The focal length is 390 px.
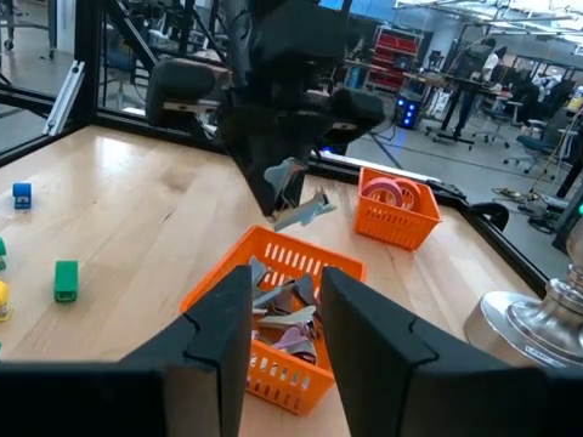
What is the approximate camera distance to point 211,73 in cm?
25.9

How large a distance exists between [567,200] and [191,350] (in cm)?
453.2

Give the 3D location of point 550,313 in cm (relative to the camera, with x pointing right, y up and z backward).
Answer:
(23.4, -8.7, -37.8)

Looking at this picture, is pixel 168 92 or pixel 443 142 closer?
pixel 168 92

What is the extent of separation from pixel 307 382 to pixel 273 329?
0.087 m

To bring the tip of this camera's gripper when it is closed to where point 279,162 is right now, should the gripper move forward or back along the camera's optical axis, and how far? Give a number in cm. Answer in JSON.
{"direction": "forward", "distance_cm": 17.6}

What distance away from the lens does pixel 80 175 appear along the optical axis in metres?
0.502

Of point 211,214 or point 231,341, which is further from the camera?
point 211,214

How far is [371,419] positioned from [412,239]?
19.41 inches

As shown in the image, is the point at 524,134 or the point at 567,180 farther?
the point at 524,134

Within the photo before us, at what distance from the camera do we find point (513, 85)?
13.027ft

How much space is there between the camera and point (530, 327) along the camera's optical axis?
0.378 meters

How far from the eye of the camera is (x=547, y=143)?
13.109 ft

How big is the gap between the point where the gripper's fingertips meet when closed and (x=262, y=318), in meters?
0.233

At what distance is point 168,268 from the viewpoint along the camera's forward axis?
37.3 cm

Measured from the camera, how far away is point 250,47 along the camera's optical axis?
0.943 ft

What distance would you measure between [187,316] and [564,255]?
12.451 feet

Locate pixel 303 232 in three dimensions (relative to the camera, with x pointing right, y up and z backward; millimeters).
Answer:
(14, -18, -521)

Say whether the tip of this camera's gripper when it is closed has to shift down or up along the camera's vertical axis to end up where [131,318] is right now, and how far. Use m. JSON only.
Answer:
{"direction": "down", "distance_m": 0.062}

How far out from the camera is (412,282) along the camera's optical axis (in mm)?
477

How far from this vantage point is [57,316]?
0.283 m

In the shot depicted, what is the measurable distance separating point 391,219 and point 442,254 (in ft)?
0.324

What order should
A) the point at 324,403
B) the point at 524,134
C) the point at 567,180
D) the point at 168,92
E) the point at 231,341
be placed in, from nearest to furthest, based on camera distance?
the point at 231,341 < the point at 168,92 < the point at 324,403 < the point at 567,180 < the point at 524,134

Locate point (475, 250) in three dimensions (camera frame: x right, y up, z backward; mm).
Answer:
(274, -48, -616)

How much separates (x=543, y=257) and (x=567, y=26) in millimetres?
2173

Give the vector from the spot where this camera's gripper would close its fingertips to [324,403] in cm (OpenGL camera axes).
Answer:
(2.4, -11.3, -17.2)

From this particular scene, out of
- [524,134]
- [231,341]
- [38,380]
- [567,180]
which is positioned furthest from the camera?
[524,134]
